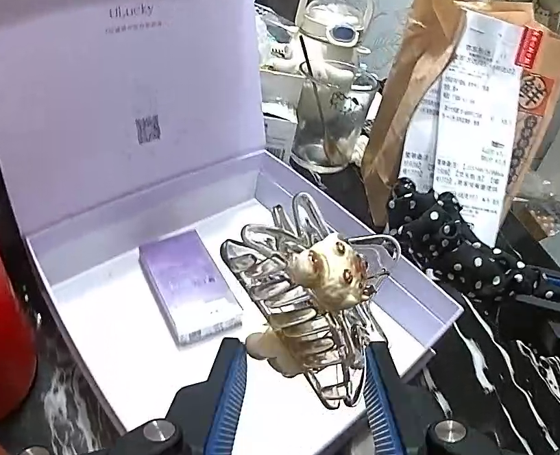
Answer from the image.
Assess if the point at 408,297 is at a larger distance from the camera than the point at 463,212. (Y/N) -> N
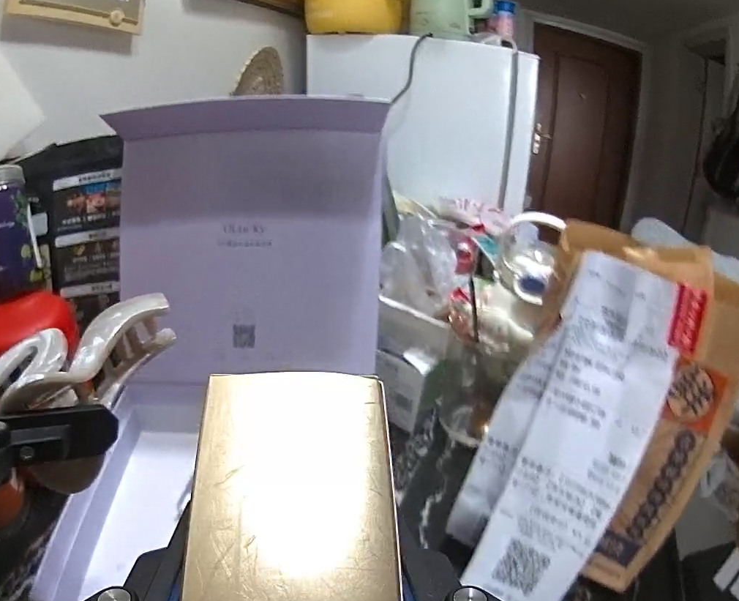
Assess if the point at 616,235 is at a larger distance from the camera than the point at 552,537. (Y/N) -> Y
